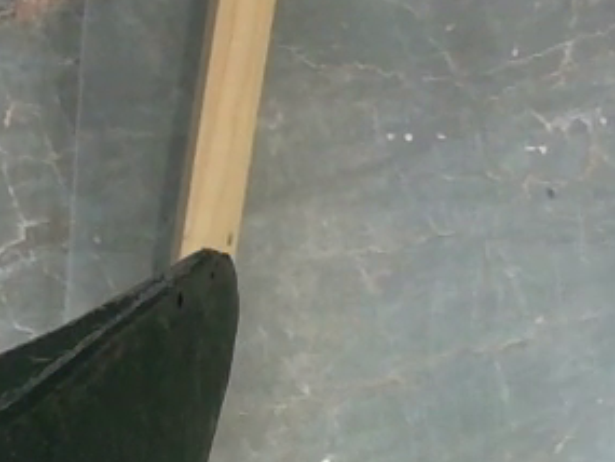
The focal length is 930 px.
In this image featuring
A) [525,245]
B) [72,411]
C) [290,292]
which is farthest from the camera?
[525,245]

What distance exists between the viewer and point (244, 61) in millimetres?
317

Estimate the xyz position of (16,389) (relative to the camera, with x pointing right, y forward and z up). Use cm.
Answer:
(-2.7, 10.0, -1.5)

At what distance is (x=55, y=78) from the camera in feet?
1.04

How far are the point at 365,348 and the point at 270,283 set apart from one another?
4.8 centimetres

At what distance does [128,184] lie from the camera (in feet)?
1.09

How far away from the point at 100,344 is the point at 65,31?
0.730ft

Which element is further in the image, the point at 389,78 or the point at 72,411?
the point at 389,78

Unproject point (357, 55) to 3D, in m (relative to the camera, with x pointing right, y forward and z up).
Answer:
(0.019, 0.343, 0.064)

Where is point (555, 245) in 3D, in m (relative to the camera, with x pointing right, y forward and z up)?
(0.106, 0.389, -0.006)

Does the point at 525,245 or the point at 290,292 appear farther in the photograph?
the point at 525,245

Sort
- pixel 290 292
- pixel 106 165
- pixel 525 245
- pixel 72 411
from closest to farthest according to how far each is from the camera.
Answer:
pixel 72 411 < pixel 106 165 < pixel 290 292 < pixel 525 245

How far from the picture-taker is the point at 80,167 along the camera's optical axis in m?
0.33

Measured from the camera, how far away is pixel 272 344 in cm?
36.2

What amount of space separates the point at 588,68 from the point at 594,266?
8.9 cm

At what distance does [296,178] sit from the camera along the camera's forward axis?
1.144 ft

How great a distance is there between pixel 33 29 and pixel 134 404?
22.1 centimetres

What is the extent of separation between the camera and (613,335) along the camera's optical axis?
0.41m

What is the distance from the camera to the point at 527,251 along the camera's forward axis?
38.6 centimetres

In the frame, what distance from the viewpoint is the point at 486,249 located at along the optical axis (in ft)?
1.25

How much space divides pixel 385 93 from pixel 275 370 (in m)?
0.11

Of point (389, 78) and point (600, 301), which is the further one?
point (600, 301)
